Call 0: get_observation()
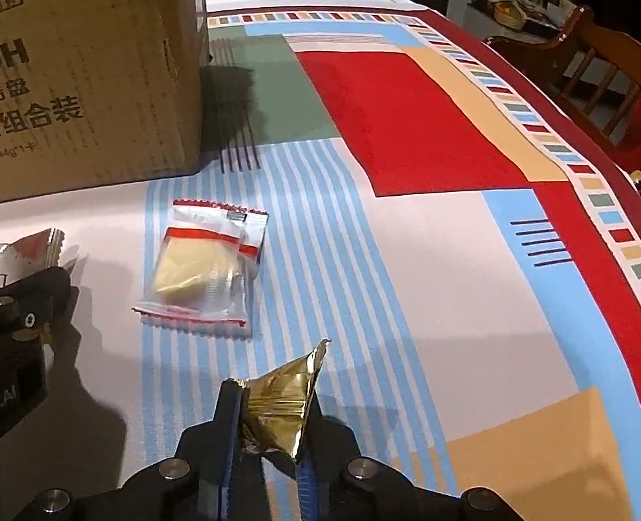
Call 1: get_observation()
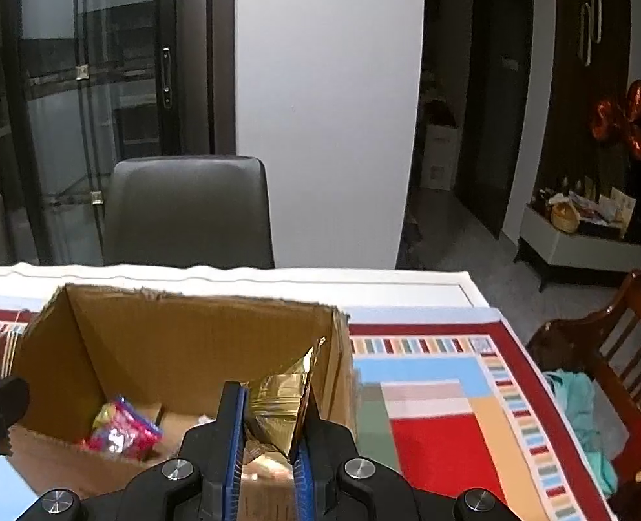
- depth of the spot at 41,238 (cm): 142.9
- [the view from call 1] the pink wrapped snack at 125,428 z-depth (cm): 28.5
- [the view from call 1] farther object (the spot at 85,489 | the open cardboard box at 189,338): open cardboard box at 189,338
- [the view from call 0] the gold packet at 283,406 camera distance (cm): 10.1
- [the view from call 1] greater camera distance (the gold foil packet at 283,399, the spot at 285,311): spot at 285,311
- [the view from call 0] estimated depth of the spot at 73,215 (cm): 17.0
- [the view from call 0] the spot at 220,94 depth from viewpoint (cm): 24.9
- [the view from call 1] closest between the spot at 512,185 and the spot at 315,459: spot at 315,459
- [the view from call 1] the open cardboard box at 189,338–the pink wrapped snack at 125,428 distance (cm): 10.0
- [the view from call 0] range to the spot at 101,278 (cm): 14.9
